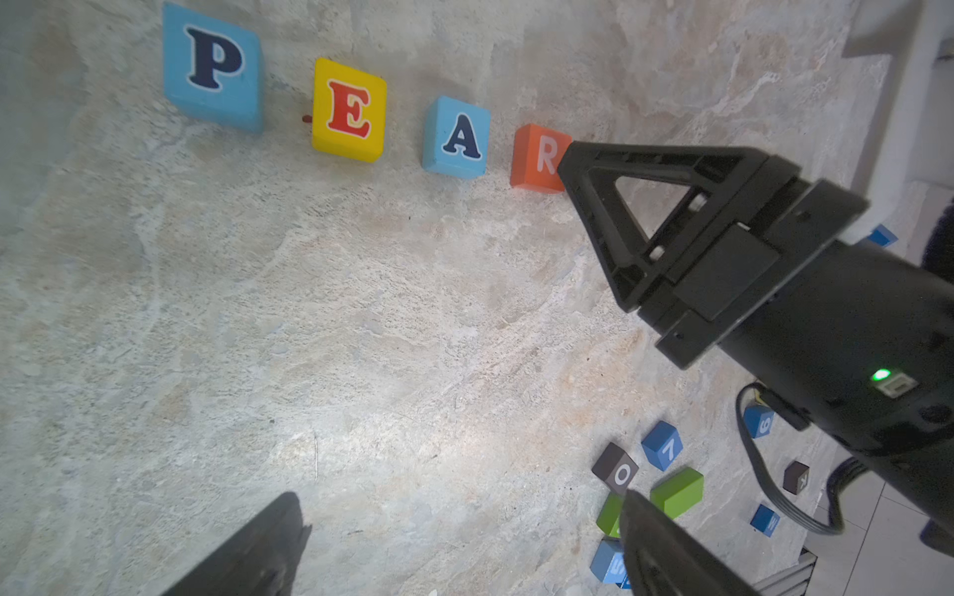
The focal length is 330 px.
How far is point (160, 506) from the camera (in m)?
0.153
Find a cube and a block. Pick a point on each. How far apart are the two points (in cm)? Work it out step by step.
Cube: pixel (349, 108), depth ≈ 13.9 cm
Block: pixel (210, 50), depth ≈ 11.8 cm
Offset across the image ≈ 4.2 cm
Depth offset = 13.9 − 11.8 = 2.1 cm
Distance = √(offset across the image² + depth offset²) = √(4.2² + 2.1²) = 4.7 cm
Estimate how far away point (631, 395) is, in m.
0.282
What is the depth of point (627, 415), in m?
0.285
